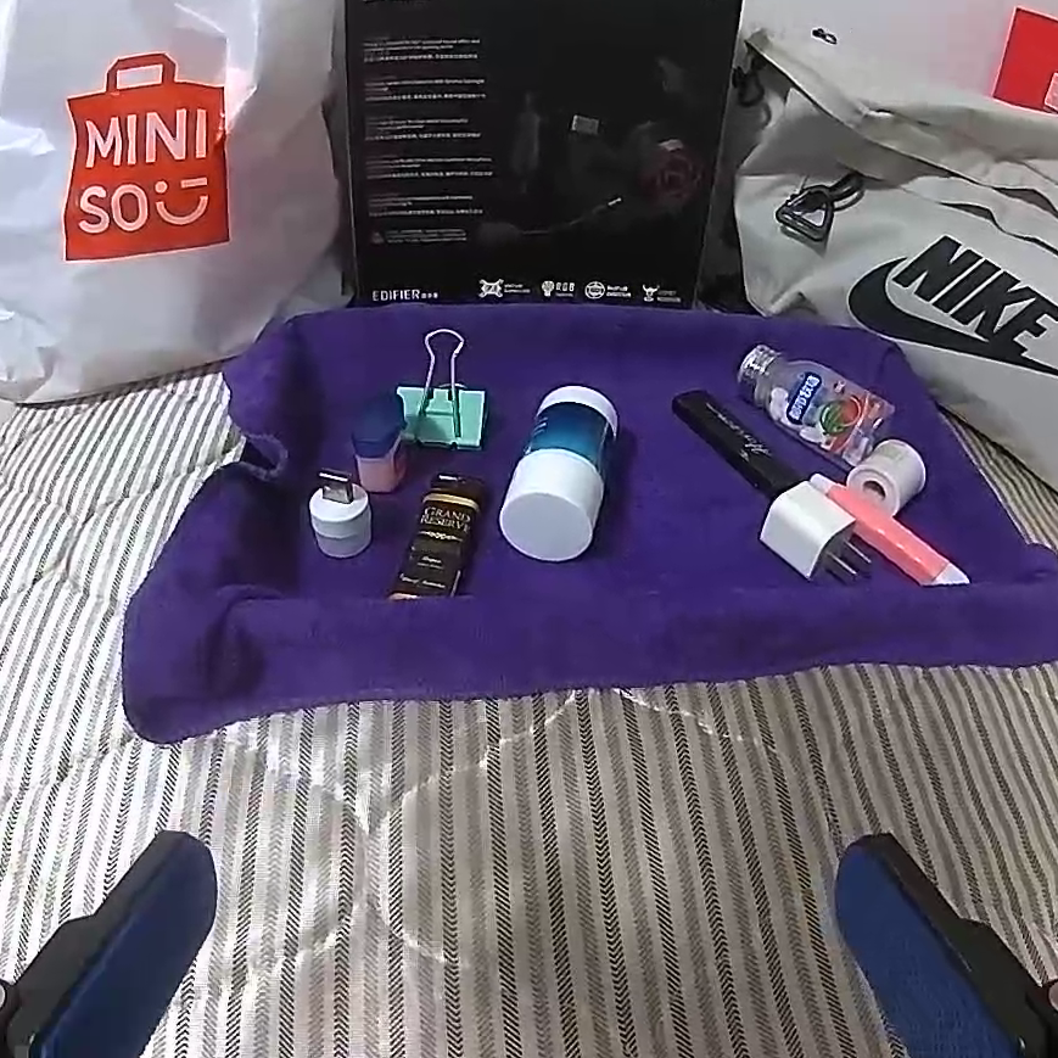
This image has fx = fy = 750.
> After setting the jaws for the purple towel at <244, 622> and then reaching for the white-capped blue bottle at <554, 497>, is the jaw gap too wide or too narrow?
Too wide.
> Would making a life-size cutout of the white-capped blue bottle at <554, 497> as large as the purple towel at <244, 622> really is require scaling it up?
Yes.
